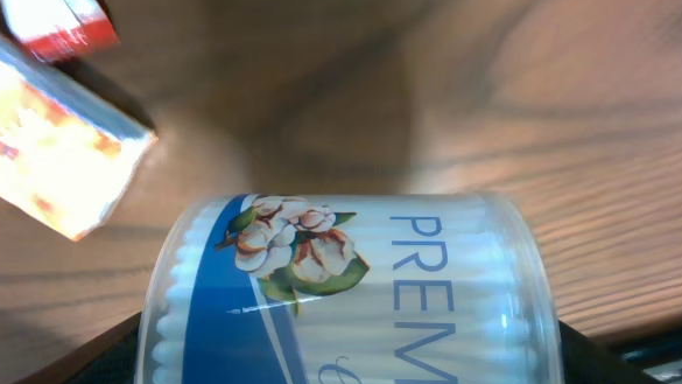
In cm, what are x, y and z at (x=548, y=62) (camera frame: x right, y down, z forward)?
(9.3, -5.8, 16.9)

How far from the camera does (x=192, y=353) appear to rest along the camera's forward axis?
6.5 cm

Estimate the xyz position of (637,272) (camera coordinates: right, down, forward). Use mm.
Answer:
(161, 44, 205)

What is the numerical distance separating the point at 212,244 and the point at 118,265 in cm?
14.5

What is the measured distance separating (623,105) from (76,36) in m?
0.242

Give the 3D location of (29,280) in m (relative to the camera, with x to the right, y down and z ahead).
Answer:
(-0.158, 0.045, 0.190)

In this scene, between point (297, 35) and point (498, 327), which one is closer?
point (498, 327)

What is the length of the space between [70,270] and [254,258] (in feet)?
0.558

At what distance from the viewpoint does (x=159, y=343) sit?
0.067m

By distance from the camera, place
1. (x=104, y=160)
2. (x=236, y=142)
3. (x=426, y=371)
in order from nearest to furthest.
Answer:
(x=426, y=371), (x=104, y=160), (x=236, y=142)

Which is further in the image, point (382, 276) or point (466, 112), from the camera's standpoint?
point (466, 112)

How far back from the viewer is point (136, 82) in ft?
0.538

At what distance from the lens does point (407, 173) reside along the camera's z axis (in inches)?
7.17

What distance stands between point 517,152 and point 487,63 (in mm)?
45

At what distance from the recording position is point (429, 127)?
17.6 centimetres

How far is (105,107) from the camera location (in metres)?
0.154

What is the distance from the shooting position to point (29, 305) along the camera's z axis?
19.4cm

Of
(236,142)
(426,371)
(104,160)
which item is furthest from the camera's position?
(236,142)

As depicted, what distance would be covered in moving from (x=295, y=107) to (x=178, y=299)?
0.117 metres

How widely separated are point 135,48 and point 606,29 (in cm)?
20.6

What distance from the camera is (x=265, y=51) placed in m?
0.163

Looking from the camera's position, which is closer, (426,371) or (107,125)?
(426,371)

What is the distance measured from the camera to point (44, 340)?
0.201 metres
